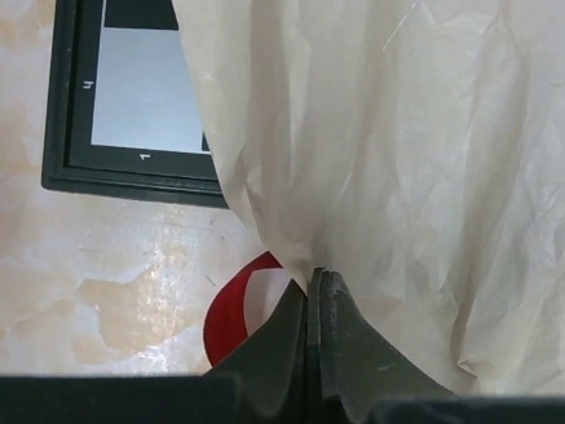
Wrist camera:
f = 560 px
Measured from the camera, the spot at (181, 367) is 7.6 inches away.
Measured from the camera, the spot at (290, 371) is 3.3 inches away.
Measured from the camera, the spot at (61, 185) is 7.0 inches away.
